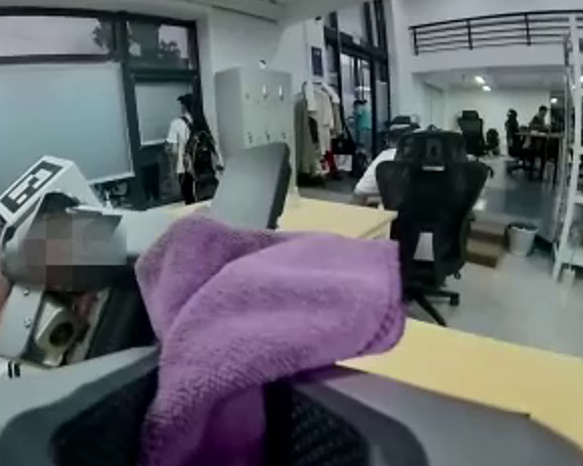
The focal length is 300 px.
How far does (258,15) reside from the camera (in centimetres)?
331.6

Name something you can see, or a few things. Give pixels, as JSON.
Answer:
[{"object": "purple cloth", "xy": [244, 364]}, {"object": "small wooden table", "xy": [505, 372]}]

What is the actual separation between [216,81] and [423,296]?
287.7 centimetres

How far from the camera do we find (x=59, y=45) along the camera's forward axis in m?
1.999

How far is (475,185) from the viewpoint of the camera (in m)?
1.481

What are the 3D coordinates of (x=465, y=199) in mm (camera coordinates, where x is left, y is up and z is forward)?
(-891, 155, 1525)

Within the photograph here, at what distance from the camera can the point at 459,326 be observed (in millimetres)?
1824

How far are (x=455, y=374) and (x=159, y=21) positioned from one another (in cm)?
383.0

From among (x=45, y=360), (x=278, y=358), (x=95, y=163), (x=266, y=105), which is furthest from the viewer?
(x=266, y=105)

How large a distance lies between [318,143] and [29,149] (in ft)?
11.874

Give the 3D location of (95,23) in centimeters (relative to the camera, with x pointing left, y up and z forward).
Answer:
(185.0, 212.5, 220.1)

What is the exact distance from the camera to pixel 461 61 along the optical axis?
6.943 metres

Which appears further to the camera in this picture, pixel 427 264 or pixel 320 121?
pixel 320 121

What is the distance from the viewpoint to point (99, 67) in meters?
2.359

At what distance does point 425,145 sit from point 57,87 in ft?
9.890

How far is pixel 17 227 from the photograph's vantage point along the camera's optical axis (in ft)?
0.472

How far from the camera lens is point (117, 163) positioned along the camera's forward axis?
2744 mm

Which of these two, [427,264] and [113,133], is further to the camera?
[113,133]
